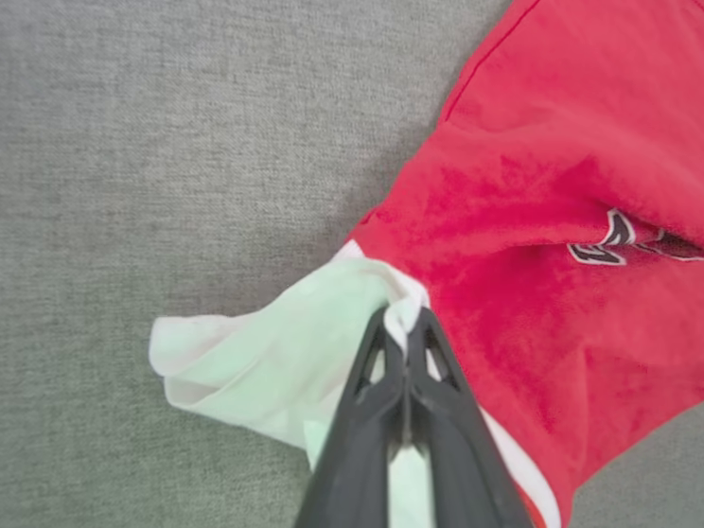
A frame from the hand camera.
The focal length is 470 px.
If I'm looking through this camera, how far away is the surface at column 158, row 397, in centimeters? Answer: Roughly 13.2 centimeters.
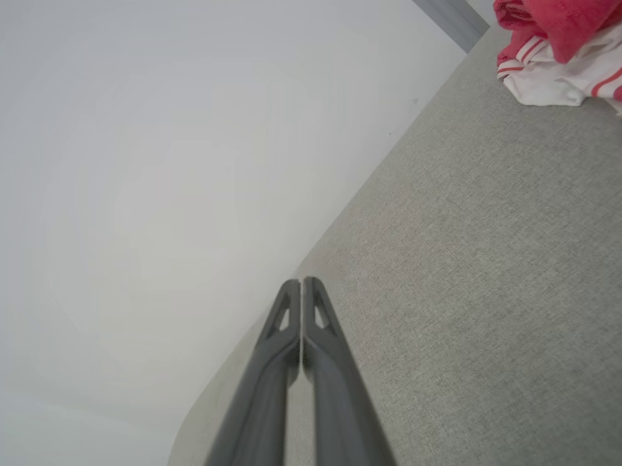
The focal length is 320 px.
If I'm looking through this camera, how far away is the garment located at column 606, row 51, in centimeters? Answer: Roughly 18.7 centimeters.
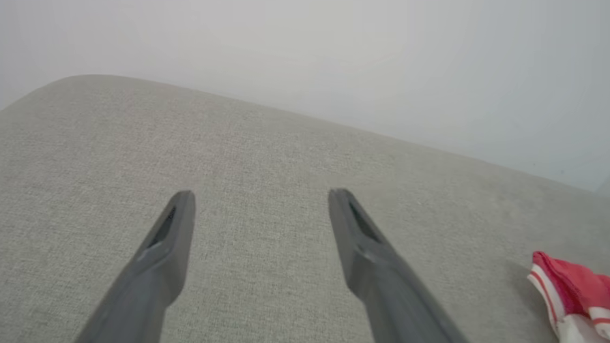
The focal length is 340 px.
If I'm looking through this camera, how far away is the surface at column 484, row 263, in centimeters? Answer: Roughly 27.5 centimeters.
